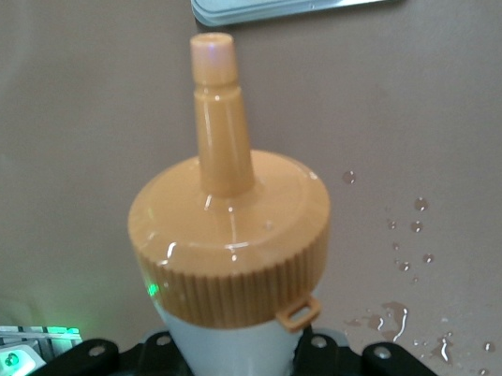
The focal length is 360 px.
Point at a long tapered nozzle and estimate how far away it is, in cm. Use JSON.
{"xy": [222, 132], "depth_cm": 7.8}
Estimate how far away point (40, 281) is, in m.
0.466
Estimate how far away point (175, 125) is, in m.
0.385
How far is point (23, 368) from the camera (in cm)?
46.7
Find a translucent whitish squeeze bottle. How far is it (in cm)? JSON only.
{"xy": [228, 226], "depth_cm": 8.1}
